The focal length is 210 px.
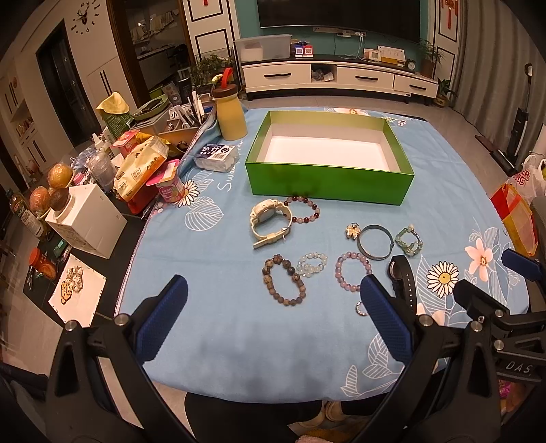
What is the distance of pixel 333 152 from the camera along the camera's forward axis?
0.432 m

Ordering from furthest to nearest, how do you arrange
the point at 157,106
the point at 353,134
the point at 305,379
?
the point at 157,106, the point at 353,134, the point at 305,379

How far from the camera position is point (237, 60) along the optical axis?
1.469 metres

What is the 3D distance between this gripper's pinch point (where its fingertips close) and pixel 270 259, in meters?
0.158

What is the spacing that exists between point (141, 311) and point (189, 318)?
210mm

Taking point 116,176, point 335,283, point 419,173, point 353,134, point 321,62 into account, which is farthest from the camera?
point 321,62

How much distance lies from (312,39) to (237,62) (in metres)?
0.790

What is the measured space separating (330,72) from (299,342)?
209.1 cm

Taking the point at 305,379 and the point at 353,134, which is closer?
the point at 305,379

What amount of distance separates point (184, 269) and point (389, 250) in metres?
0.315

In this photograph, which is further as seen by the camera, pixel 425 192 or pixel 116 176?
pixel 425 192

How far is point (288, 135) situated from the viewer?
48.1cm

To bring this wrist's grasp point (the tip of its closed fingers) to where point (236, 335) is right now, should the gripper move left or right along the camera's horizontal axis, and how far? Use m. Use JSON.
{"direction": "left", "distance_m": 0.045}

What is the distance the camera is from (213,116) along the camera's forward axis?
1.521ft

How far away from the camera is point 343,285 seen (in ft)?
0.838

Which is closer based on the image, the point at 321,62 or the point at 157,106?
the point at 157,106

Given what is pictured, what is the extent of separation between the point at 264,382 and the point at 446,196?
0.465 m

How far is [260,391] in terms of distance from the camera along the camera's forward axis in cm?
18.2

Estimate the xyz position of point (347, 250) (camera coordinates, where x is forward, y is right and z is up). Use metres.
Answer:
(0.290, 0.109, -0.050)

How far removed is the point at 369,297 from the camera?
0.096 metres

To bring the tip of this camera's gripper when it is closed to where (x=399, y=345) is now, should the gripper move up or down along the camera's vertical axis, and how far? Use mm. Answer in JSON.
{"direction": "down", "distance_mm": 17}

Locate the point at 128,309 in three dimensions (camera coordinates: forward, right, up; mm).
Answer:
(252, -230, -149)

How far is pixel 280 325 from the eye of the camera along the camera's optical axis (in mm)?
235

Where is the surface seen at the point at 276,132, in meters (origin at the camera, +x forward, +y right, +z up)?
(0.480, 0.009, 0.203)

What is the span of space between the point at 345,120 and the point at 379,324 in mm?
447

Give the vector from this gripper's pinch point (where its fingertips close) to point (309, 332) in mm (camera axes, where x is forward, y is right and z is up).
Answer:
(94, 45, -107)

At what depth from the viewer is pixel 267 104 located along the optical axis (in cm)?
168.4
